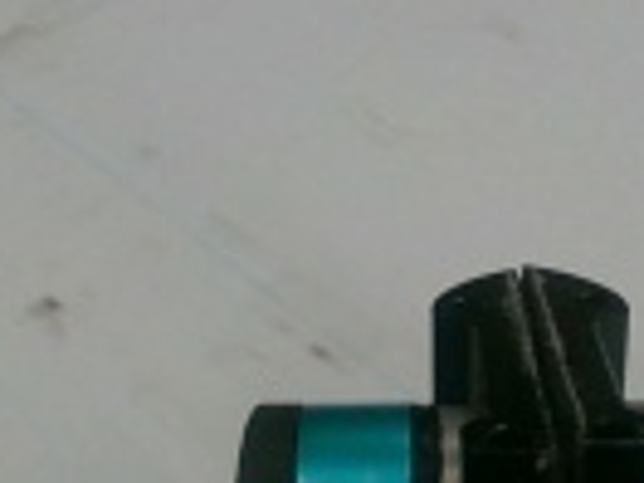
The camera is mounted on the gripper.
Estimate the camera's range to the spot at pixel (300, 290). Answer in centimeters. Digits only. 26.6
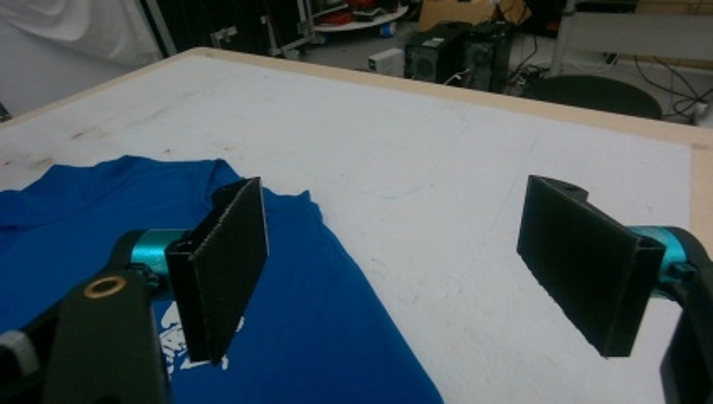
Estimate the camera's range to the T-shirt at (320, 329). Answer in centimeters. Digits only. 22.8
